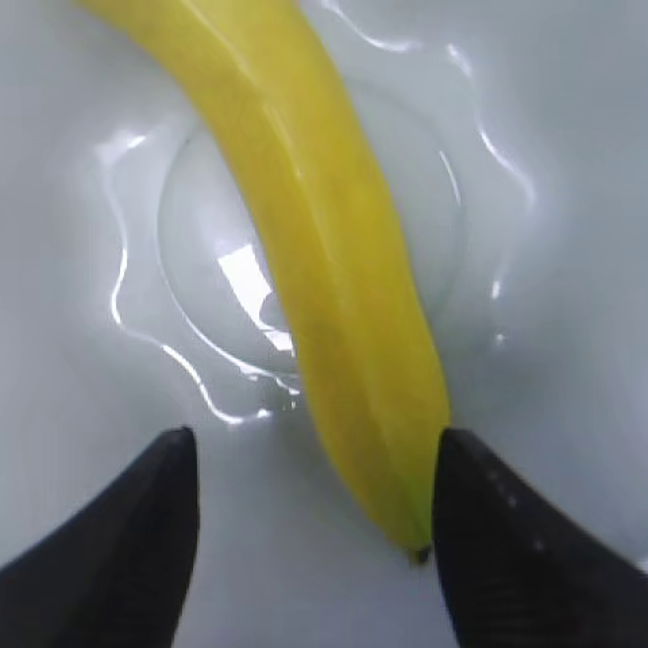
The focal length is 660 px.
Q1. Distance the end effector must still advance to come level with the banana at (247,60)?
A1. roughly 6.1 centimeters

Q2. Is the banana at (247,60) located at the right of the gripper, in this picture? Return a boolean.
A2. false

